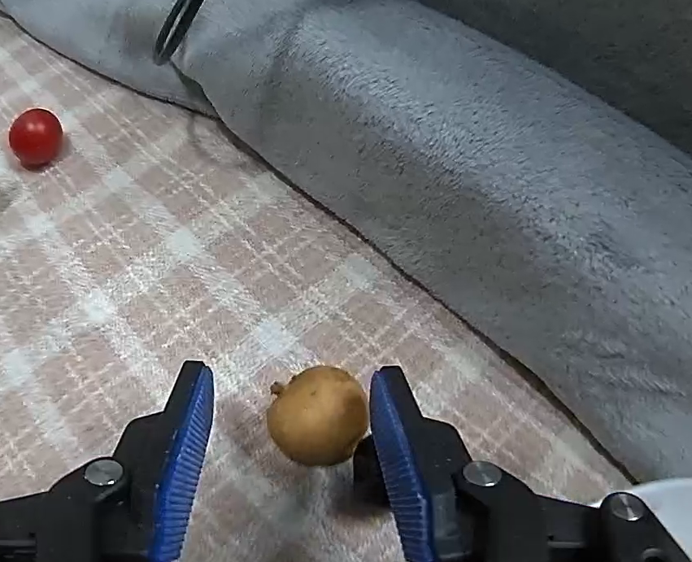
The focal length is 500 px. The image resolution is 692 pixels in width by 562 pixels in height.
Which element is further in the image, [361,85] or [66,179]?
[66,179]

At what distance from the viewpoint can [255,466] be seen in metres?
0.143

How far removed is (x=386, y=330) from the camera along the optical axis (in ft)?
0.551

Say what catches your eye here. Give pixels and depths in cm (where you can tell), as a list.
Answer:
- tan round fruit [319, 414]: 13.0 cm
- small dark fruit [365, 455]

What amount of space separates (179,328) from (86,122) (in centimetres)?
11.7

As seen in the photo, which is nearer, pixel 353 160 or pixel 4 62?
pixel 353 160

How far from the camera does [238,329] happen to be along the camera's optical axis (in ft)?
0.536

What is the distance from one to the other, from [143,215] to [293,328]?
0.243ft

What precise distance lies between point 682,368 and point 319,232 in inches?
5.24

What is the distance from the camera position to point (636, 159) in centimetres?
12.0

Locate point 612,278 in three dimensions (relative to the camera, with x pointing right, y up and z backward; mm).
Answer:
(73, 0, -123)

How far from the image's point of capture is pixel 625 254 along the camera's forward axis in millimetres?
120

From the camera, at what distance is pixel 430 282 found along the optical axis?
0.169 meters

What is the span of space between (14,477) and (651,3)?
241 mm

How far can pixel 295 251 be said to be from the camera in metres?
0.179

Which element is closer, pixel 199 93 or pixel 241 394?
pixel 241 394

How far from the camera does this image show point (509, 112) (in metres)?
0.129

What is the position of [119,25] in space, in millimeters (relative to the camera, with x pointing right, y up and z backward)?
(-102, 118, -193)
